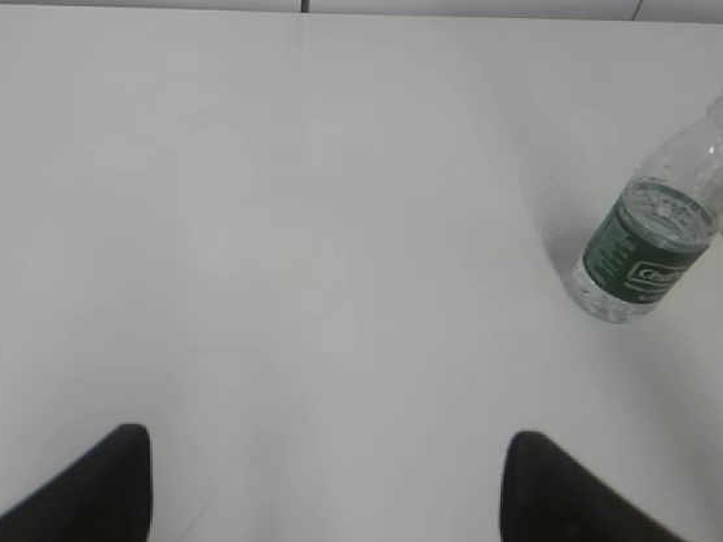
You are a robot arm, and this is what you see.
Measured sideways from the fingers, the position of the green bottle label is 19 centimeters right.
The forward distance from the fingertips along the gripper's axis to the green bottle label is 28 centimeters.
